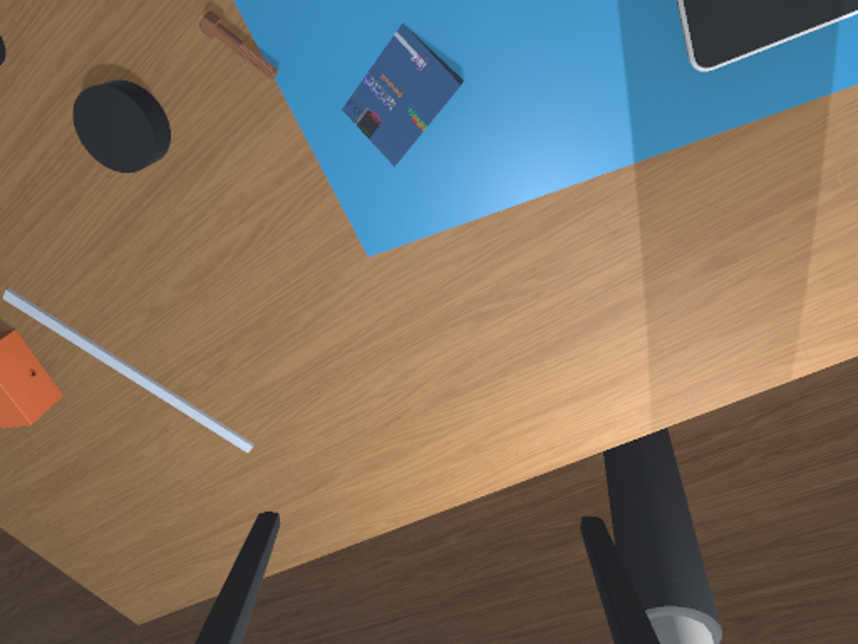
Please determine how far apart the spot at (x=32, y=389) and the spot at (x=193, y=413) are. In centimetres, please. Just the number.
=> 15
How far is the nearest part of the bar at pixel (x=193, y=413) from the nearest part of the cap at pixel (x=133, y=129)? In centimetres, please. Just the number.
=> 18
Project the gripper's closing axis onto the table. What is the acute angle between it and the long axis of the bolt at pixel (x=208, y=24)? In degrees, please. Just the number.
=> 36
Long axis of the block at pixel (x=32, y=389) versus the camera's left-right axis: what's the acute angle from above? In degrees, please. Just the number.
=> 75
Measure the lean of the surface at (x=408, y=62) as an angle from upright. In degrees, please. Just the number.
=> 72
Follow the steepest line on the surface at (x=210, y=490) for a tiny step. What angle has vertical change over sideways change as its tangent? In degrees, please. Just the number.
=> 0
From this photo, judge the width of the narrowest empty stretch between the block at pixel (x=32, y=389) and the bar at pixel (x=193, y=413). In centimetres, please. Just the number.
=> 3
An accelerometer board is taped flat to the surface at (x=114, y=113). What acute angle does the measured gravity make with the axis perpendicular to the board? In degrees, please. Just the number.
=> 0
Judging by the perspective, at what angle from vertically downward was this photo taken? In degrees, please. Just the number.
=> 33
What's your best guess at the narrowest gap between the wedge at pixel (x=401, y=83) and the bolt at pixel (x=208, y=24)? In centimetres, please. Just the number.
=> 4
